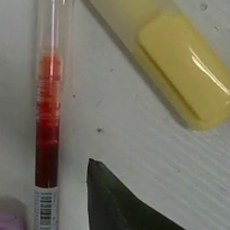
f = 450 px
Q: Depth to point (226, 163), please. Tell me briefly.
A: Roughly 18.2 cm.
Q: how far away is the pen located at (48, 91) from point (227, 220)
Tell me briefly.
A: About 8.9 cm apart.
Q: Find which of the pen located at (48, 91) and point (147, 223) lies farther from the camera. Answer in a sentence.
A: That would be the pen located at (48, 91).
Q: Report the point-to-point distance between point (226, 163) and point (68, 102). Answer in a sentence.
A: That's roughly 6.7 cm.
